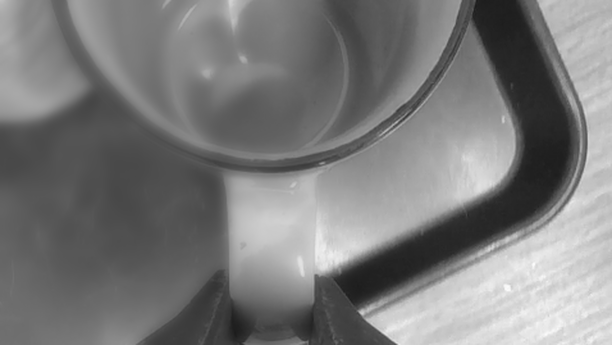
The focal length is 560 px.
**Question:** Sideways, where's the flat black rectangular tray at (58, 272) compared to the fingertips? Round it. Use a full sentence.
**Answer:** The arm's lateral step to align the jaws with the flat black rectangular tray at (58, 272) is 9 centimetres to the left.

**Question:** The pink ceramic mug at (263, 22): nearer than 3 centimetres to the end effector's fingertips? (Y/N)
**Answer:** N

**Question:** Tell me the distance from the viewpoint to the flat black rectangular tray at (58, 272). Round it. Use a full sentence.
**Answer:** The camera sees the flat black rectangular tray at (58, 272) at a depth of 23 centimetres.

